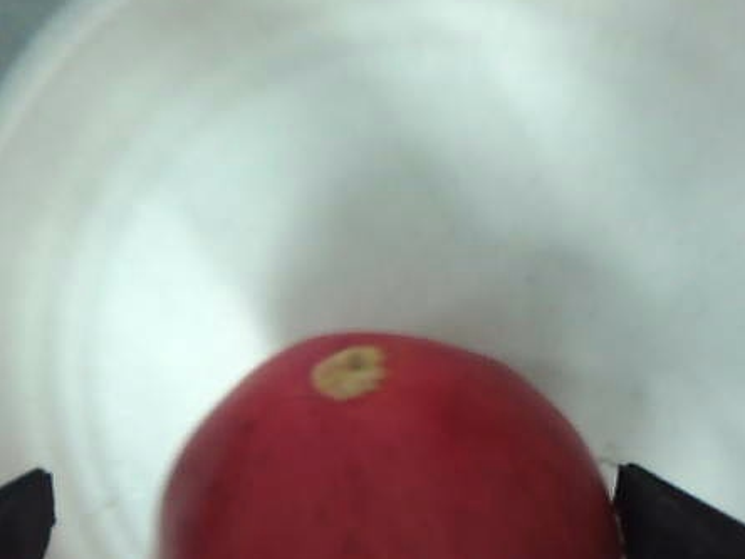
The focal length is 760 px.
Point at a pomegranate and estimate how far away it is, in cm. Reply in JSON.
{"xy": [388, 531], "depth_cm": 9.9}
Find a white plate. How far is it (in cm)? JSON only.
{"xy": [455, 128], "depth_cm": 14.7}
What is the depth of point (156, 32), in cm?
14.1
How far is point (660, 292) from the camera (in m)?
0.146
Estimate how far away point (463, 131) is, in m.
0.147
